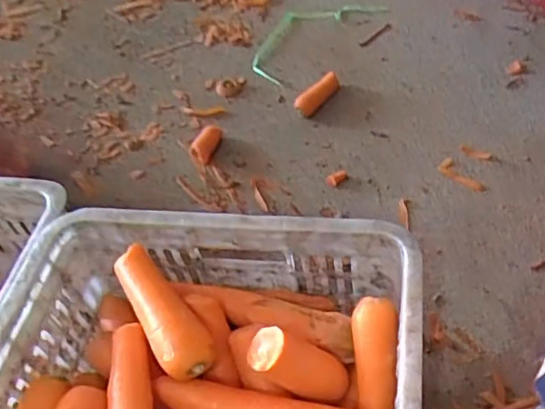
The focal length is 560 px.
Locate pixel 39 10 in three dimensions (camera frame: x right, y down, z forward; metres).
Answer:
(-0.379, -0.317, 1.032)

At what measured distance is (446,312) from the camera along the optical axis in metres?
0.721

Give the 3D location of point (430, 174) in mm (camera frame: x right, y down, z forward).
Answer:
(251, -47, 867)

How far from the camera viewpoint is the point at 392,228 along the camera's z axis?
496 mm

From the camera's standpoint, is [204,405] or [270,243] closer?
[204,405]

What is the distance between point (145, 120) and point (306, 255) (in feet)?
1.659

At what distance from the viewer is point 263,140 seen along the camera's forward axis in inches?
36.14

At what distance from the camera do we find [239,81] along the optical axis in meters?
0.953

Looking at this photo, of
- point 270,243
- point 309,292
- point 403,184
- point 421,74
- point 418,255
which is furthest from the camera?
point 421,74

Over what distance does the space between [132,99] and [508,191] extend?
61.7 centimetres

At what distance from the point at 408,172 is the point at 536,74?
1.059 feet

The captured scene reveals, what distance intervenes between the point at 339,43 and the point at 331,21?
39 mm

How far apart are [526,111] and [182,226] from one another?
66.7 centimetres

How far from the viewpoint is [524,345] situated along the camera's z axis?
2.230 feet

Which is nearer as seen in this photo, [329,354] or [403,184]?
[329,354]

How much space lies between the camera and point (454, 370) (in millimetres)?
672

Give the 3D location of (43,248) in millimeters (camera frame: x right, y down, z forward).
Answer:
(-197, 41, 522)

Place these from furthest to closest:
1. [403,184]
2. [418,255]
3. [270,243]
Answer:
[403,184], [270,243], [418,255]

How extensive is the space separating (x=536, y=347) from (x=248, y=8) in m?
0.697

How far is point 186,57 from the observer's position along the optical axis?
98.0 cm

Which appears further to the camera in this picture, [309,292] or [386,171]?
[386,171]

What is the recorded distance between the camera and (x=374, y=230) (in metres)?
0.499

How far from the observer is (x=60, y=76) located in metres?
1.002
